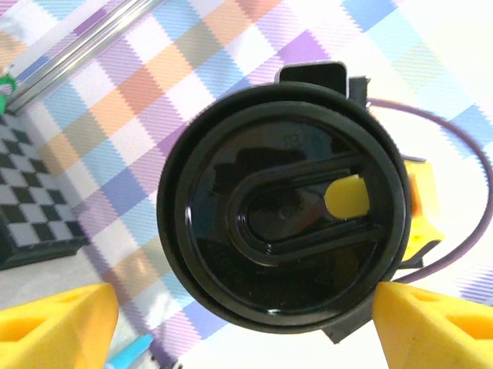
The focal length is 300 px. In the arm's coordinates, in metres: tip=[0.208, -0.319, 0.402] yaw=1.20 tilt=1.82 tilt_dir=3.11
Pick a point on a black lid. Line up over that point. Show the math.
Black lid: at (231, 177)
Going straight down, the gripper lands at: (244, 299)
Offset right in the image ≈ -0.033 m
Offset up in the image ≈ 0.004 m
Image right, in the arm's axes = (cos(yaw), sin(yaw)) = (cos(1.20), sin(1.20)) = (0.362, 0.932)
Image up, in the arm's axes = (-sin(yaw), cos(yaw)) = (-0.932, 0.362)
Move = offset right × image right + offset up × image up = -0.033 × (0.362, 0.932) + 0.004 × (-0.932, 0.362) = (-0.016, -0.029) m
Goal = tip + move = (0.208, -0.319) + (-0.016, -0.029) = (0.192, -0.348) m
Distance to move = √((-0.016)² + (-0.029)²) = 0.033 m
Lined up before moving (within 0.02 m)? 0.033 ≥ 0.02, so no
